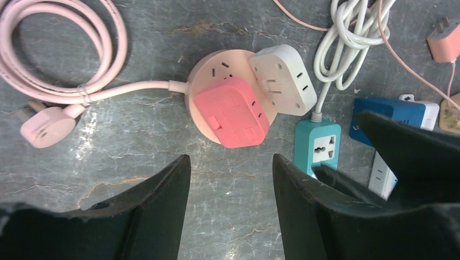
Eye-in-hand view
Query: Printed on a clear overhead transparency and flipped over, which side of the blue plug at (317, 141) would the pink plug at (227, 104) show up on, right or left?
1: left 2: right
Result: 2
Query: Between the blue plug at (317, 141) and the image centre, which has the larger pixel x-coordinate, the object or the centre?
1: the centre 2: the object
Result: 2
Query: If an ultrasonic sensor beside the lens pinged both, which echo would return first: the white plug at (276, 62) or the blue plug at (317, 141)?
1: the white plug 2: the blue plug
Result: 1
